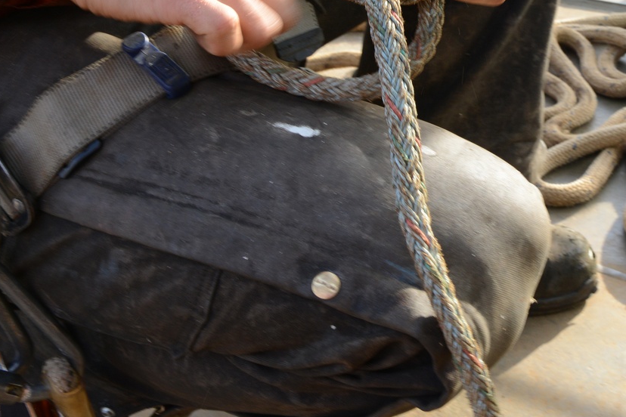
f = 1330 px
Taking its longest dimension, the blue plastic buckle measures about 5.9 cm.
Of the dark work pants seen at (309, 174) and the work boot seen at (565, 273), the more remote from the camera is the work boot.
From the viewpoint of this photo, the blue plastic buckle is 99.0 cm away.
